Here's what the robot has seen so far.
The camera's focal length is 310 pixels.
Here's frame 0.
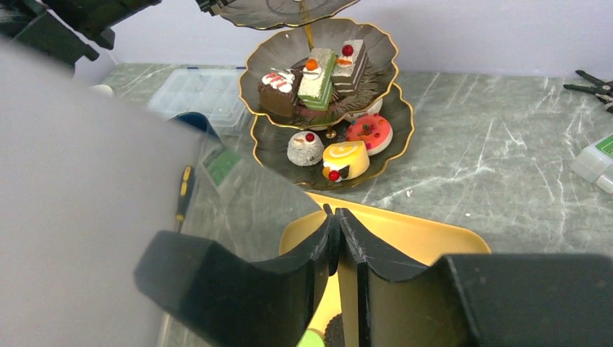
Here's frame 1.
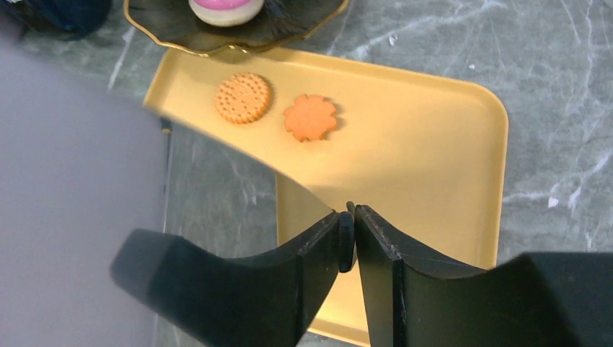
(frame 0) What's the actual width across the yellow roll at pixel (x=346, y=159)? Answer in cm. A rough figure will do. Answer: 6 centimeters, roughly.
